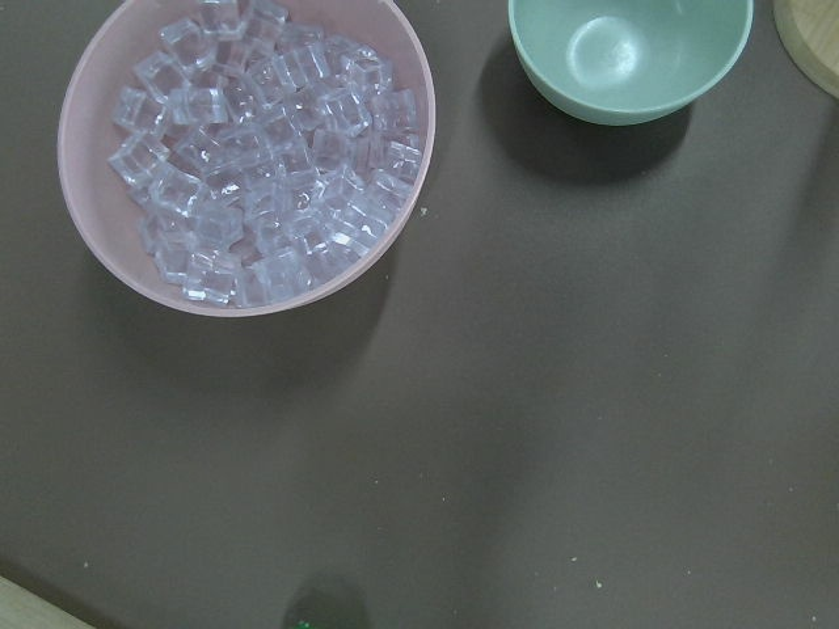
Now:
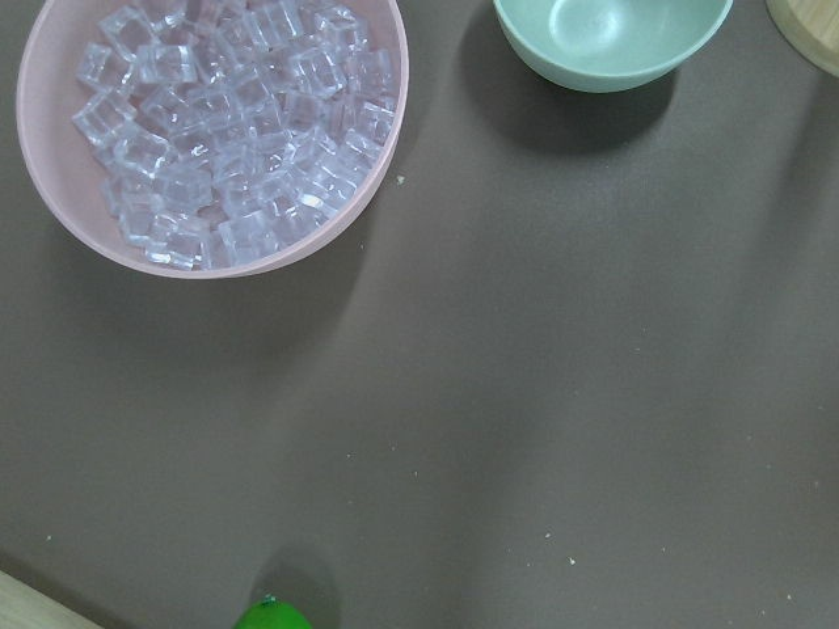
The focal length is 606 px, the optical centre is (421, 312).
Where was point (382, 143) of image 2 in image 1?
[409, 182]
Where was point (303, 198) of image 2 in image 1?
[334, 236]
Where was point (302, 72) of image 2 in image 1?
[329, 111]
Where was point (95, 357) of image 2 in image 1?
[129, 387]
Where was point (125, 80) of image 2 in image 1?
[158, 121]
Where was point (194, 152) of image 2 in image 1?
[225, 190]
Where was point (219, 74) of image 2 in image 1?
[248, 113]
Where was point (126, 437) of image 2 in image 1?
[160, 465]
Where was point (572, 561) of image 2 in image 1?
[598, 584]
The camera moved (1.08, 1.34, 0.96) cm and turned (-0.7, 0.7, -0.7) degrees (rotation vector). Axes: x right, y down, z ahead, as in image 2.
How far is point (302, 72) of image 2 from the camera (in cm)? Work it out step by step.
In image 1: (329, 111)
Lens distortion: small
Corrected for the turn = (329, 111) rotated by (0.7, -0.7, 0.7) degrees = (324, 101)
Shift in y = 101 − 72 = 29 px
Pixels from centre = 101 − 312 = -211 px
Depth = (focal length × move down − pixels from centre × move ahead) / shift = (606 × 1.34 − (-211) × 0.96) / 29 = (812.04 − (-202.56)) / 29 = 1014.6 / 29 = 35.0 cm
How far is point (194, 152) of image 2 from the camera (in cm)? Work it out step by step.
In image 1: (225, 190)
Lens distortion: small
Corrected for the turn = (225, 190) rotated by (0.7, -0.7, 0.7) degrees = (218, 179)
Shift in y = 179 − 152 = 27 px
Pixels from centre = 179 − 312 = -133 px
Depth = (focal length × move down − pixels from centre × move ahead) / shift = (606 × 1.34 − (-133) × 0.96) / 27 = (812.04 − (-127.68)) / 27 = 939.72 / 27 = 34.8 cm
